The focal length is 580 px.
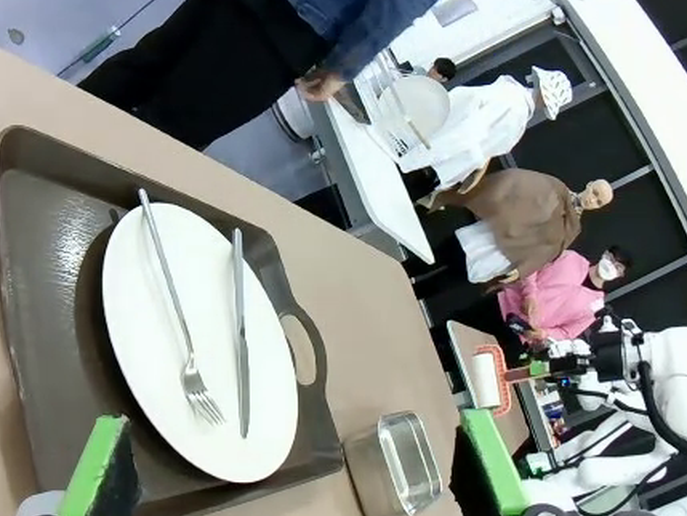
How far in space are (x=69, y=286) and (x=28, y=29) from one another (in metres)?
1.753

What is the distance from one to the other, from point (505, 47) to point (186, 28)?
393.9 cm

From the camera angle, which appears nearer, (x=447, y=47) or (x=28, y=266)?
(x=28, y=266)

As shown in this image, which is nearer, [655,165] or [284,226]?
[284,226]

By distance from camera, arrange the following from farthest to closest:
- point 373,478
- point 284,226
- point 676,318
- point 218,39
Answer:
point 676,318 > point 218,39 > point 284,226 > point 373,478

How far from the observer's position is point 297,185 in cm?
326.9

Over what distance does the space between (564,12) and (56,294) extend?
477.9cm

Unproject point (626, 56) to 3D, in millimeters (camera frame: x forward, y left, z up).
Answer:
(3985, -2227, 1546)

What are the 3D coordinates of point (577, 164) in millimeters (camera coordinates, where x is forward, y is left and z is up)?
(4305, -1848, 732)

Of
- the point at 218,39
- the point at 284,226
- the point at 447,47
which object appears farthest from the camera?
the point at 447,47

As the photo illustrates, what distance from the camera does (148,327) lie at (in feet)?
1.390

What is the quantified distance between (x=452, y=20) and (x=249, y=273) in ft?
13.745

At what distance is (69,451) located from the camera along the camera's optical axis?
0.318 meters

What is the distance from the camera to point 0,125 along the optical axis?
1.242ft

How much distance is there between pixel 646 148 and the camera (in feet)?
13.232

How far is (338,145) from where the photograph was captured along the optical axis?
142.0 cm

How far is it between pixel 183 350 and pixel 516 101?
2479 mm

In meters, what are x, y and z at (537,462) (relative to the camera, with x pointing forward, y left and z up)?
(2.728, -0.999, -1.023)

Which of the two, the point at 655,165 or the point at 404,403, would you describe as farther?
the point at 655,165

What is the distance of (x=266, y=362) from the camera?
55.8 centimetres

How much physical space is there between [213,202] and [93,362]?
1.007 feet

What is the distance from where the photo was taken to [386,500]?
2.044 ft

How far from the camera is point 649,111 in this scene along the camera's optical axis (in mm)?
3891
